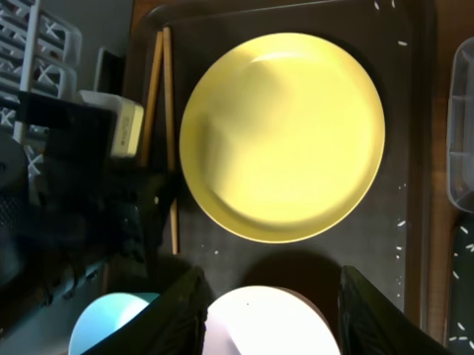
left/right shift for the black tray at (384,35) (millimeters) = right by 99
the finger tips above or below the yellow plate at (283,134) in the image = below
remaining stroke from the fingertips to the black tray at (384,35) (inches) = 9.1
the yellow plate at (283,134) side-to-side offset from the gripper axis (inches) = right by 0.5
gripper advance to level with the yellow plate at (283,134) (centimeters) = 21.2
